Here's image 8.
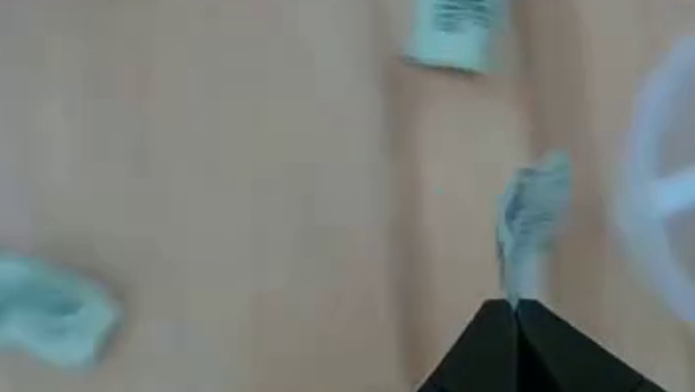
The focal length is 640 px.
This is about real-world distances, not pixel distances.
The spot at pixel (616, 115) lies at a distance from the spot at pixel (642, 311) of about 7 cm.
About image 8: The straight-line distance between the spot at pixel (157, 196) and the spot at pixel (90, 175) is 2 cm.
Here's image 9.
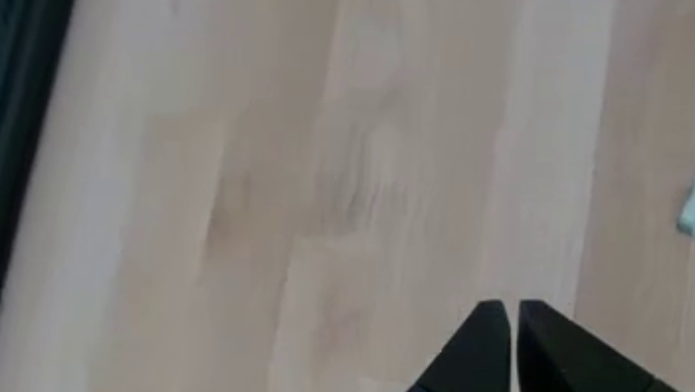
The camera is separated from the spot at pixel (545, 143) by 30 cm.
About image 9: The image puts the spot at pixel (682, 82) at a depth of 28 cm.
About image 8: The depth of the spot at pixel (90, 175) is 21 cm.
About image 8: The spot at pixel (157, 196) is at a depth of 21 cm.
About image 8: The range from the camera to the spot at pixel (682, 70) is 21 cm.
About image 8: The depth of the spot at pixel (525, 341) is 8 cm.
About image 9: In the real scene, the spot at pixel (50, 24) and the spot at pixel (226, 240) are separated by 16 cm, point to point.
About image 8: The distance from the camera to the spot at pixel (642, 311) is 20 cm.
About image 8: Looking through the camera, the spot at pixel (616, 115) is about 21 cm away.
